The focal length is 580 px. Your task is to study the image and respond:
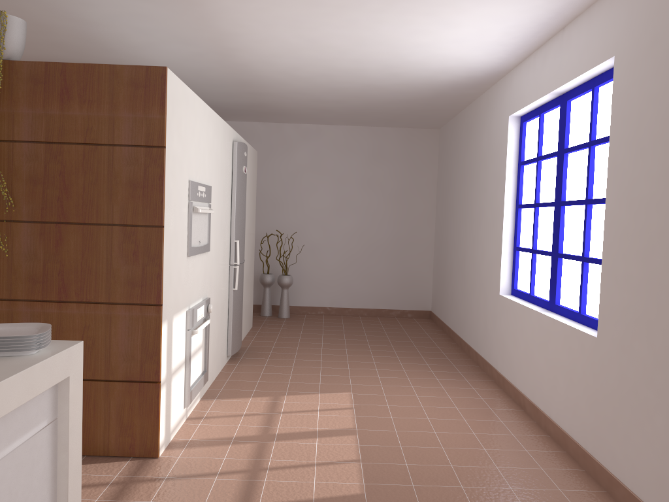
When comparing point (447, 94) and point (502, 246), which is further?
point (447, 94)

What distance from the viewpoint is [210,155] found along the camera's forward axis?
13.2 feet

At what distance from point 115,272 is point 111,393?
0.62 metres

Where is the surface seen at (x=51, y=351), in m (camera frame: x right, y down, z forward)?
(-0.94, 0.33, 1.92)

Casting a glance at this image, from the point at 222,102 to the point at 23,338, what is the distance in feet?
16.0

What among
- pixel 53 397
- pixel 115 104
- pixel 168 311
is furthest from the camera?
pixel 168 311

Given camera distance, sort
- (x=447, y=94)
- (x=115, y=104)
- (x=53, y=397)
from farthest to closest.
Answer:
(x=447, y=94)
(x=115, y=104)
(x=53, y=397)

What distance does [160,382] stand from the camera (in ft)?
9.82

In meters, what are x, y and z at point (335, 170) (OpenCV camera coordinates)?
(0.01, -1.06, 7.61)

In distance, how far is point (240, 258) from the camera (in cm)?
513

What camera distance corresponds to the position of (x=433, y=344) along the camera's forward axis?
19.8ft

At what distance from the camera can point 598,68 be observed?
3.16 metres

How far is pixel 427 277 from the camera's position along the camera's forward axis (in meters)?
7.71

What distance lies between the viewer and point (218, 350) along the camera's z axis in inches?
181

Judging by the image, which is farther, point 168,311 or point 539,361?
point 539,361

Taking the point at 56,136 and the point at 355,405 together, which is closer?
the point at 56,136

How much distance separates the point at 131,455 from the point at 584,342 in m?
2.47

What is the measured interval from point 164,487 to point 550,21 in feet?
10.9

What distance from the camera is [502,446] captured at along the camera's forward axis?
11.0 feet

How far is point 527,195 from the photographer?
466 cm

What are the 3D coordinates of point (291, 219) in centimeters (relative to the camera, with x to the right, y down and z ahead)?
(-57, -42, 765)

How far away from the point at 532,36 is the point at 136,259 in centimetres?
282

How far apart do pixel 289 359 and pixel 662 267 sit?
3423 mm
